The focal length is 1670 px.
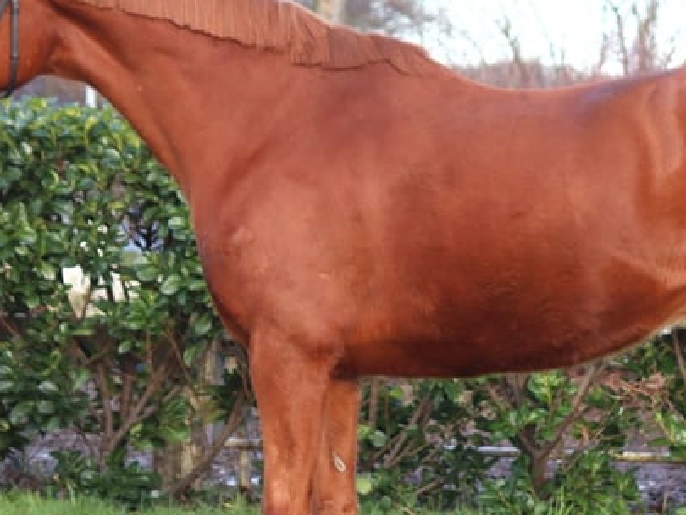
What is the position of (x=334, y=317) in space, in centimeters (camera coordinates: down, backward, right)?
(20, -548, -3)

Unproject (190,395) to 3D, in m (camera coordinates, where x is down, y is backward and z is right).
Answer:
(0.74, -8.96, -0.81)

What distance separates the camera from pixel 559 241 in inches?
213

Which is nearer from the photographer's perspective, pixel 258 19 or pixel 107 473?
pixel 258 19

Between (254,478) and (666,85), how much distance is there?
4.54 metres

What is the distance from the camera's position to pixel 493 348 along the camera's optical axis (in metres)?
5.59

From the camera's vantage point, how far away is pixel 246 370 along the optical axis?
873cm

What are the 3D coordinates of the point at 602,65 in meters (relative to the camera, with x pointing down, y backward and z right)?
(-2.34, -20.31, 3.15)

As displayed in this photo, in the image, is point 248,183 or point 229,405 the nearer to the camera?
point 248,183

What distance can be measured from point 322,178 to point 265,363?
25.3 inches

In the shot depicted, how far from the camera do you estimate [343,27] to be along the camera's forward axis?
5.99m

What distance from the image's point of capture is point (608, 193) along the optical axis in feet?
17.6

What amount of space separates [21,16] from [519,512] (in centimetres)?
402

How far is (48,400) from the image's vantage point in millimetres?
8926

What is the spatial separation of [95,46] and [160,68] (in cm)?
24

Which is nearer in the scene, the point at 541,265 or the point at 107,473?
the point at 541,265

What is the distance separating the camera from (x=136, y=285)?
8.94 metres

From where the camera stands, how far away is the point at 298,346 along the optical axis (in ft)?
17.9

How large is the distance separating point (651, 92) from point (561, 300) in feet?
2.44

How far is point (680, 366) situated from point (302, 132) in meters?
3.39

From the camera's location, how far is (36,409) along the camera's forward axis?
896 cm
